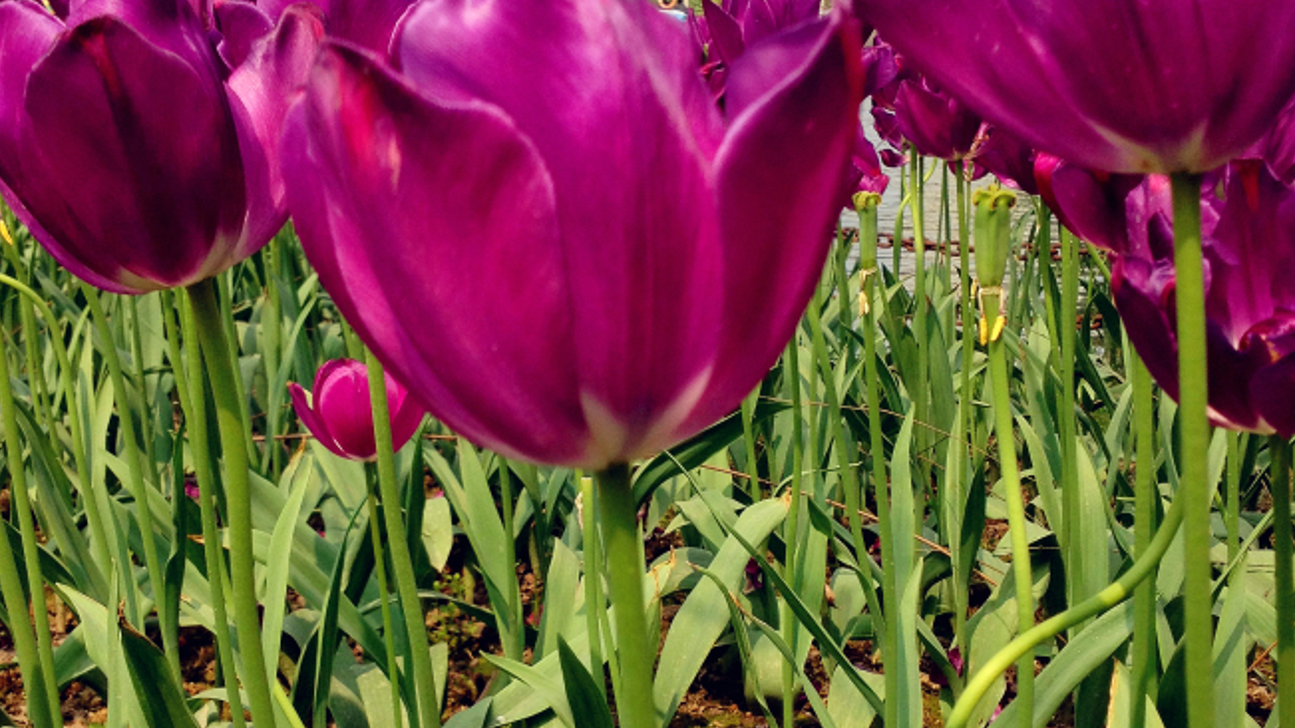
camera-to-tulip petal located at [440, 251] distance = 28.7 centimetres
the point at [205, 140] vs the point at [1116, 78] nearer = The point at [1116, 78]
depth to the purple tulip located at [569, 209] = 28.5 centimetres
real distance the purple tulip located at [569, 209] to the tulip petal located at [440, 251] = 1.8 centimetres
